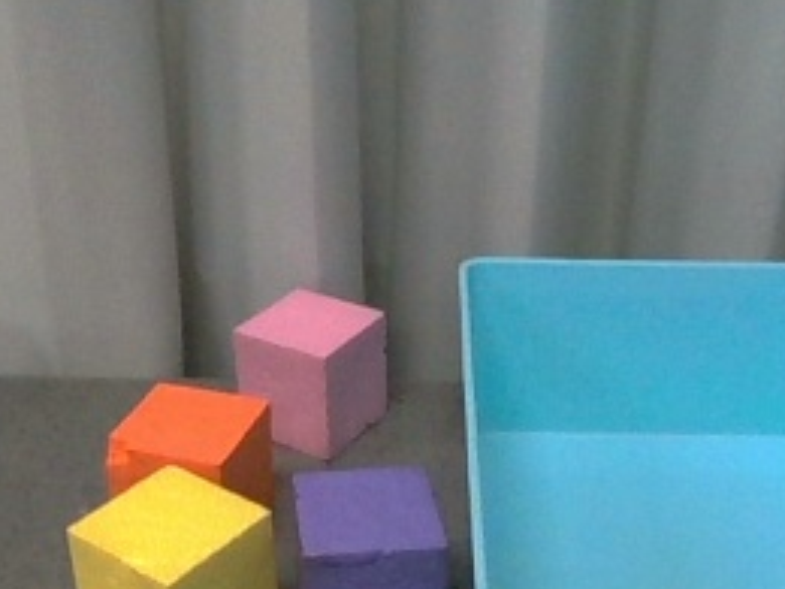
> Would you mind estimating how wide the pink cube near [306, 348] is in centimetres?
8.1 cm
